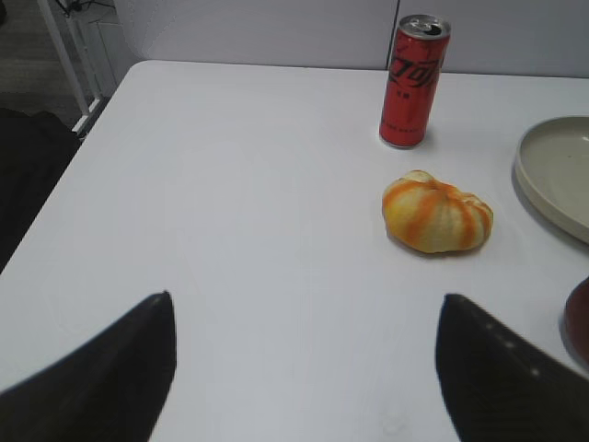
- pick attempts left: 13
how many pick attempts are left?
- there are 13 pick attempts left.
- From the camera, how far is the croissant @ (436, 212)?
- 39.8 centimeters
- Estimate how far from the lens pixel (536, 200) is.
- 45.0 centimeters
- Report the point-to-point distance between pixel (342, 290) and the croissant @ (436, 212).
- 10.8 centimeters
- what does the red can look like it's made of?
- metal, probably aluminium
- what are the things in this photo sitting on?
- a plain white tabletop
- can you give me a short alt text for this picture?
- a red can, a bread roll and part of a pale dish on a white table, with dark gripper fingers at the bottom.
